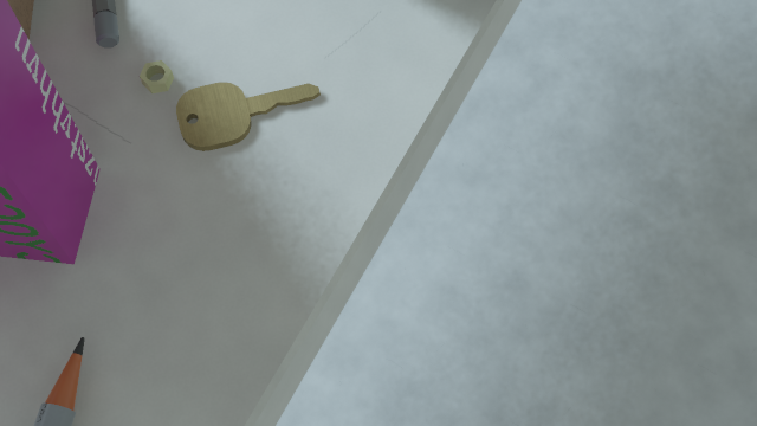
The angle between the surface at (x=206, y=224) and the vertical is 90 degrees.
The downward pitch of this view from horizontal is 64 degrees.
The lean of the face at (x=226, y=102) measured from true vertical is 90 degrees.
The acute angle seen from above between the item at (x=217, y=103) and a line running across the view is 15 degrees.
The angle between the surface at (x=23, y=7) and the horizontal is 90 degrees.
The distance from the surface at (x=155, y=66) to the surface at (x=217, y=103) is 1.0 inches.
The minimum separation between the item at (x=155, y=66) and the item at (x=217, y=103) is 0.3 inches.
